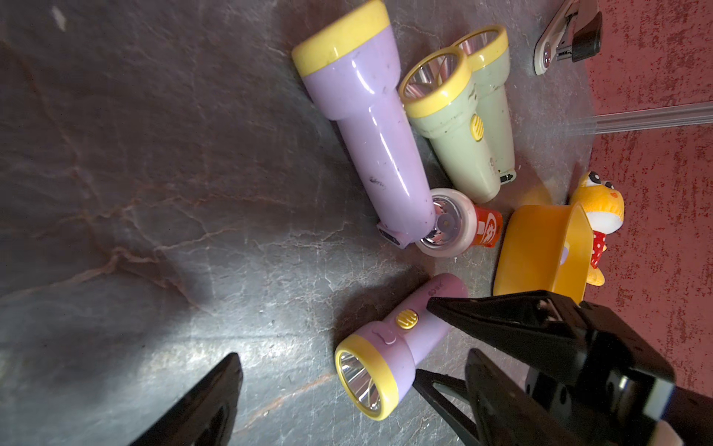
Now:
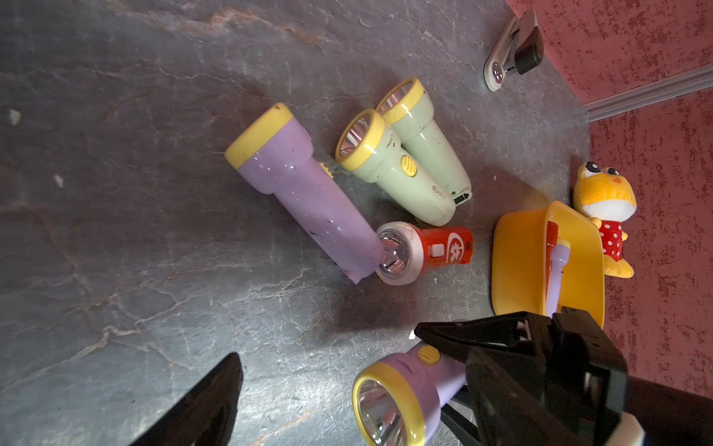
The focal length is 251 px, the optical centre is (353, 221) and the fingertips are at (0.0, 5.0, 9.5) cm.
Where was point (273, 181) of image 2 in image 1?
[352, 103]
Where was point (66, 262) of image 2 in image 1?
[64, 147]
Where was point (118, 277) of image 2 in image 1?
[136, 184]
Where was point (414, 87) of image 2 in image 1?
[499, 37]
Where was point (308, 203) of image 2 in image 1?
[380, 141]
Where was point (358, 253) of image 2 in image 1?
[414, 214]
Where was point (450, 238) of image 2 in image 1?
[489, 217]
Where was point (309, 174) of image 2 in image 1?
[391, 105]
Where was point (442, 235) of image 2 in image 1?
[483, 213]
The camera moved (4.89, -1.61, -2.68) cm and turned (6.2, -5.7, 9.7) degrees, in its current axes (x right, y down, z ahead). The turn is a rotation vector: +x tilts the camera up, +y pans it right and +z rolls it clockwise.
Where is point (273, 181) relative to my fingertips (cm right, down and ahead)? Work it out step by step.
In image 1: (352, 103)
Lens distortion: small
Without the rotation = (352, 103) rotated by (-6.2, 5.7, -9.7) degrees = (360, 134)
Parallax in x = 360 - 273 = 87 px
Pixels from centre = 360 - 353 = 7 px
Depth = (focal length · move right - pixels from centre · move ahead) / parallax = (251 · 4.89 - 7 · (-2.68)) / 87 = (1227.39 - (-18.76)) / 87 = 1246.15 / 87 = 14.3 cm
Right of the camera ≈ -4.6 cm
Down from the camera ≈ -2.1 cm
From the fingertips = (right, down, depth) - fingertips = (-4.6, -2.1, 14.3) - (0.0, 5.0, 9.5) = (-4.6, -7.1, 4.8) cm
Between the fingers? no
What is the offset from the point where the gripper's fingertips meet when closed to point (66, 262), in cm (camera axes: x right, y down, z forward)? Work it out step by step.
In image 1: (64, 147)
Lens distortion: small
Without the rotation = (64, 147) rotated by (-6.2, 5.7, -9.7) degrees = (115, 223)
Parallax in x = 115 - 66 = 49 px
Pixels from centre = 115 - 353 = -238 px
Depth = (focal length · move right - pixels from centre · move ahead) / parallax = (251 · 4.89 - (-238) · (-2.68)) / 49 = (1227.39 - 637.84) / 49 = 589.55 / 49 = 12.0 cm
Right of the camera = (x - centre x) · depth / focal length = (66 - 353) · 12.0 / 251 = -13.7 cm
Down from the camera = (y - centre y) · depth / focal length = (262 - 221) · 12.0 / 251 = 2.0 cm
From the fingertips = (right, down, depth) - fingertips = (-13.7, 2.0, 12.0) - (0.0, 5.0, 9.5) = (-13.7, -3.0, 2.5) cm
Between the fingers? no
